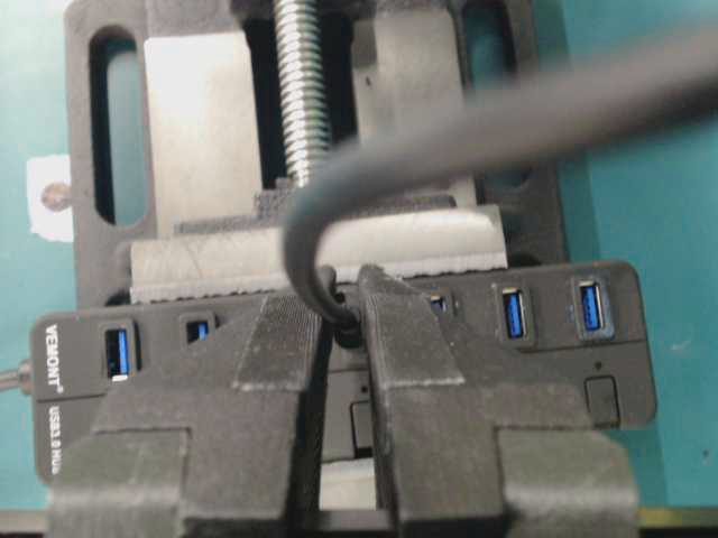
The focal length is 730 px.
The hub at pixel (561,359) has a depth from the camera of 19.3 cm.
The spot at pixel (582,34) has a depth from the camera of 26.2 cm.
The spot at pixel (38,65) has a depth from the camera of 25.9 cm.
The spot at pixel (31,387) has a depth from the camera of 18.8 cm.
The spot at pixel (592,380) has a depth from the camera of 19.2 cm.
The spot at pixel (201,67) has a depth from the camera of 22.8 cm.
